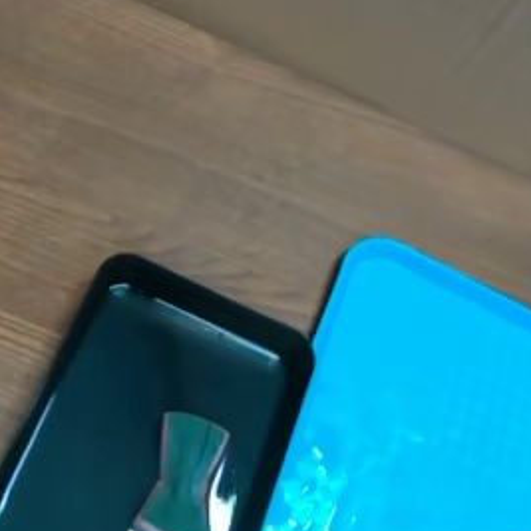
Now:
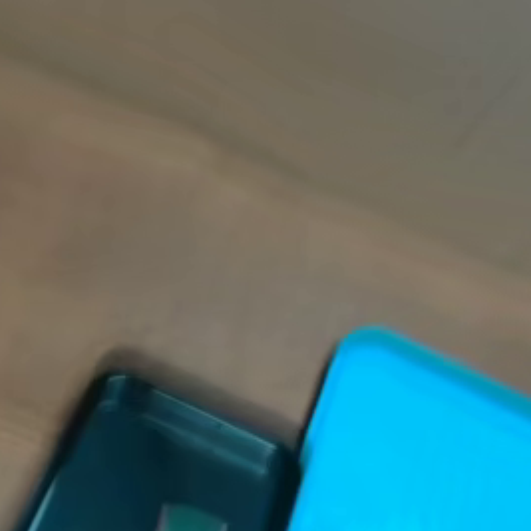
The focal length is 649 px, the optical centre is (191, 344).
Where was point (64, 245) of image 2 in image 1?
[62, 145]
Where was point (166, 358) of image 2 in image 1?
[169, 265]
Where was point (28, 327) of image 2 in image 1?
[26, 231]
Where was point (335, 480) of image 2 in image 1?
[339, 389]
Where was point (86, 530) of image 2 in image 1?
[89, 436]
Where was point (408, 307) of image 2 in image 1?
[420, 215]
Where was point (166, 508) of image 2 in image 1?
[168, 416]
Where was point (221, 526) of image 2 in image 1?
[224, 433]
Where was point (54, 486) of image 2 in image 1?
[56, 392]
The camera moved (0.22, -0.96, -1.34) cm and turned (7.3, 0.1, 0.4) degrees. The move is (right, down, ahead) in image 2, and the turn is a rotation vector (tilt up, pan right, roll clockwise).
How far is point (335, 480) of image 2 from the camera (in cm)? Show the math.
Match in image 1: (339, 389)
Lens distortion: small
Without the rotation = (339, 389) rotated by (-7.3, -0.1, -0.4) degrees = (341, 472)
Disparity in y = 472 - 480 = -8 px, too small to triangulate
Estimated depth ≈ 55.7 cm
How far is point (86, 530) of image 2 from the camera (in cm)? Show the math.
Match in image 1: (89, 436)
Lens distortion: small
Without the rotation = (89, 436) rotated by (-7.3, -0.1, -0.4) degrees = (86, 523)
Disparity in y = 523 - 530 = -7 px, too small to triangulate
Estimated depth ≈ 48.8 cm
